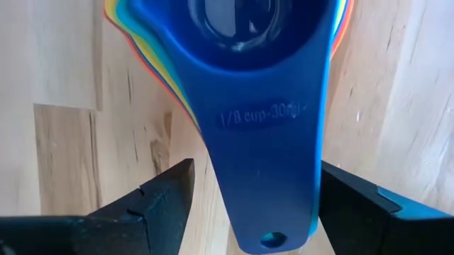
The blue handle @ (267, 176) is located 2.6 centimeters from the end effector's fingertips.
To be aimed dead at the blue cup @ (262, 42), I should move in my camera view up.
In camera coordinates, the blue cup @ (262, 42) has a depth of 7.0 centimeters.
